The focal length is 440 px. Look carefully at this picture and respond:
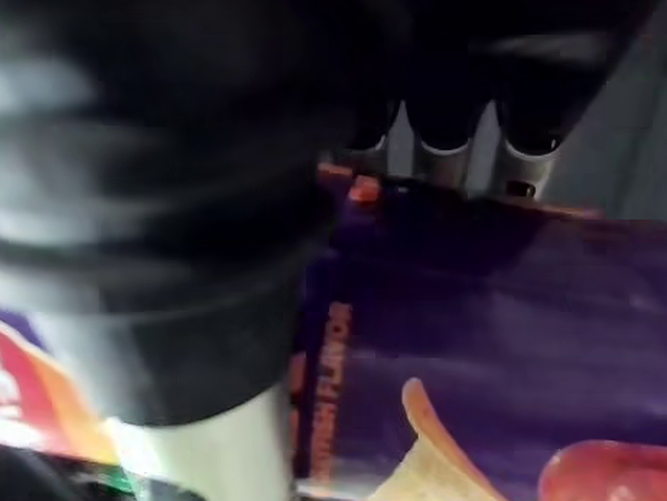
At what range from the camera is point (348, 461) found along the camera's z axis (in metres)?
0.081

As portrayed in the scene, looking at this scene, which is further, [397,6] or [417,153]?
[417,153]

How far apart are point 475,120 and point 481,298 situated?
0.049 metres

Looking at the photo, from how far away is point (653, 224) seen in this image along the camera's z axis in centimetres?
9.9

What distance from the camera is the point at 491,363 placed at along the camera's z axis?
78mm

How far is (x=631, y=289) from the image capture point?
8.4cm

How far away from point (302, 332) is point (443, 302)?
28 mm

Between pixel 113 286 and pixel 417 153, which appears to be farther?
pixel 417 153

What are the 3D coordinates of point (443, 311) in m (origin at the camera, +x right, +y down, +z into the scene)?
(0.021, 0.012, 0.082)

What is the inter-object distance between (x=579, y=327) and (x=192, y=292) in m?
0.070

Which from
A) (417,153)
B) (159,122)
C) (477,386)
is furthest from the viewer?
(417,153)

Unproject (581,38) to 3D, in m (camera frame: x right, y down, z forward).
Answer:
(0.042, -0.036, 0.076)

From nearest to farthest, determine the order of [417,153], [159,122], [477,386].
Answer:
[159,122]
[477,386]
[417,153]

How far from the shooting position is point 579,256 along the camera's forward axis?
0.293ft

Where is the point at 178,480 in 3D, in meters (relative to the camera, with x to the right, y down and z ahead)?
(-0.024, 0.036, 0.067)

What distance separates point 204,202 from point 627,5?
70mm

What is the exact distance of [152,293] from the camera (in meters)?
0.051

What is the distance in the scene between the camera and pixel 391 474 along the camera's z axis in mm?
81

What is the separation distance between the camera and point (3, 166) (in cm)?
4.7

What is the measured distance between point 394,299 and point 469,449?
1.25 inches

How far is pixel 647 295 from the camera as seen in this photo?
0.083 m

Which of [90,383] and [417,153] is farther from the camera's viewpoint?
[417,153]
